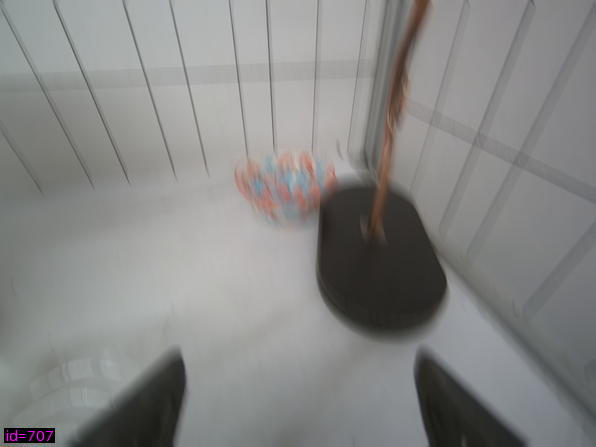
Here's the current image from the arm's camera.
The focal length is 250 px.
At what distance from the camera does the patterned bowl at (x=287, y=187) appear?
36.7 cm
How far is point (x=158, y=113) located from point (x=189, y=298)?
30.0 cm
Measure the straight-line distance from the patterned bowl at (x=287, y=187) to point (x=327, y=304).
18.3 cm
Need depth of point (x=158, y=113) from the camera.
39.7 cm
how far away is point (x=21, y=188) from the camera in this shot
40.1 cm
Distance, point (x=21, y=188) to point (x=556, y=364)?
71.6 cm
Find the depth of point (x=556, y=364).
22.4 cm
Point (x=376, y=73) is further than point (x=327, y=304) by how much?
21.2 cm
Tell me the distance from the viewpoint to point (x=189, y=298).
24.2 cm
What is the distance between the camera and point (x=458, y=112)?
31.3 cm
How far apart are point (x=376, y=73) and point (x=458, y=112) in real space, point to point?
19.1 cm
